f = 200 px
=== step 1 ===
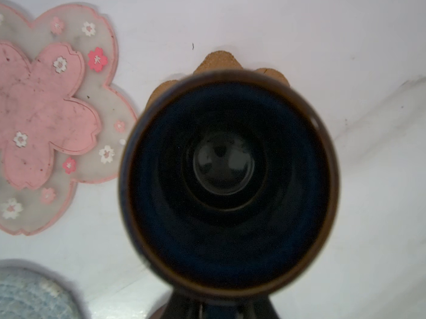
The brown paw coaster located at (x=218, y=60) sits 5 inches from the camera.
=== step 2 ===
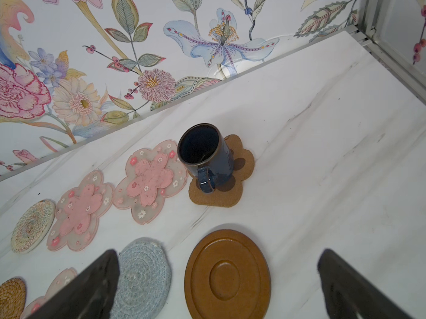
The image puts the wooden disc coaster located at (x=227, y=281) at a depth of 10 inches.
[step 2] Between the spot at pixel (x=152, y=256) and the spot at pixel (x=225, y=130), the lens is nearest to the spot at pixel (x=152, y=256).
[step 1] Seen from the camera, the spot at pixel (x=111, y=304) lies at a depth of 6 inches.
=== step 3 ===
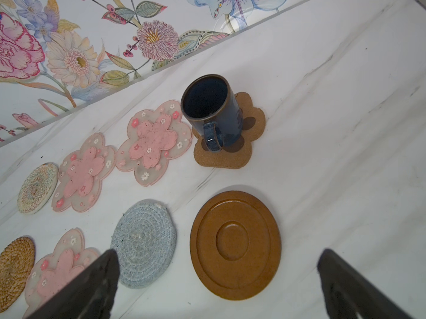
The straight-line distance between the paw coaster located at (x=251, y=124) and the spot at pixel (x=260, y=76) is 3 inches.
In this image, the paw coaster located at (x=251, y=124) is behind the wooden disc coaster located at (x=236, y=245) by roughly 2 inches.
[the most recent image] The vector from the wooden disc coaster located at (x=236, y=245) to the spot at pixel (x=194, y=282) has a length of 3 inches.
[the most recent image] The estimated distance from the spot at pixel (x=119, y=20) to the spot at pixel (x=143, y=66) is 4 inches.
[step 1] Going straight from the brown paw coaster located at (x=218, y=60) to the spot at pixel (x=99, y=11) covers 4 inches.
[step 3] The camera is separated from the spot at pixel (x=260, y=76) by 13 inches.
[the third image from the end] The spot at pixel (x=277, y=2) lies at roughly 6 inches from the camera.
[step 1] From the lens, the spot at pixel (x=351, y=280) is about 6 inches away.
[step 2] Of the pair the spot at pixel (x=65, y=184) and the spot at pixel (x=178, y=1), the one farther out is the spot at pixel (x=65, y=184).
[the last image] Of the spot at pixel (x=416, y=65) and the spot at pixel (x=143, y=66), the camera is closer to the spot at pixel (x=416, y=65).
